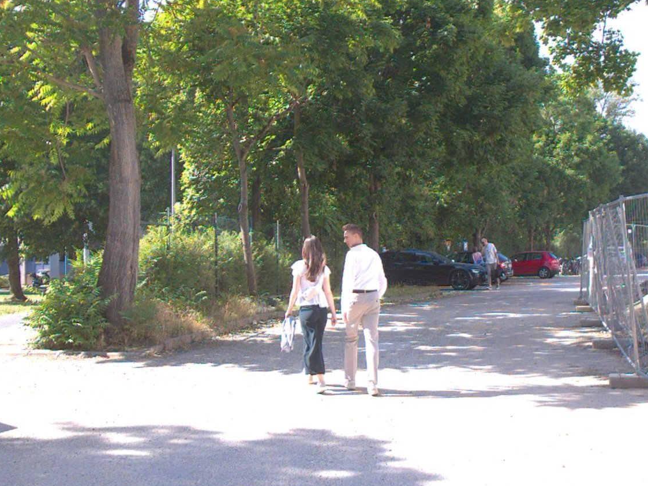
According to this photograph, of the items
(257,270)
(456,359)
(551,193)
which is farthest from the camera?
(551,193)

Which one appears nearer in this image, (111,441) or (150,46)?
(111,441)

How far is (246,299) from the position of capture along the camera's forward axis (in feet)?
71.7

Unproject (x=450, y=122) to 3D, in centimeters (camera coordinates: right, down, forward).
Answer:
(367, -333, 2694)

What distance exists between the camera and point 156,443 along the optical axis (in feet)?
24.7

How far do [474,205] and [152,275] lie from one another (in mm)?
35988

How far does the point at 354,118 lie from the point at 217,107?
525 centimetres

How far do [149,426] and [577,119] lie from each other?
212 ft

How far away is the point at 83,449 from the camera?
737 cm

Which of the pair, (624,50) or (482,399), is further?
(624,50)

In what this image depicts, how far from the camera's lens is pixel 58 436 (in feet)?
25.7

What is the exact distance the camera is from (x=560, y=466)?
663cm

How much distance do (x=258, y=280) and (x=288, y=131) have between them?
6.27m

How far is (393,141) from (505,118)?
11.3 feet

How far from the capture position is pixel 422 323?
724 inches

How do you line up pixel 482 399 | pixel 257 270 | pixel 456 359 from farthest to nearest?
pixel 257 270
pixel 456 359
pixel 482 399

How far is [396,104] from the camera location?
23751 mm

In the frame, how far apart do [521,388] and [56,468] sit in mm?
5520

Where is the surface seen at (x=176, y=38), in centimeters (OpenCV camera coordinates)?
(-276, -365, 1751)

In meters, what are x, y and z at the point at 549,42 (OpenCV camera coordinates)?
(3.67, -3.12, 15.22)

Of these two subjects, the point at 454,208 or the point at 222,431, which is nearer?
the point at 222,431

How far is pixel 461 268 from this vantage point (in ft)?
115

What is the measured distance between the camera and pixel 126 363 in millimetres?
12723
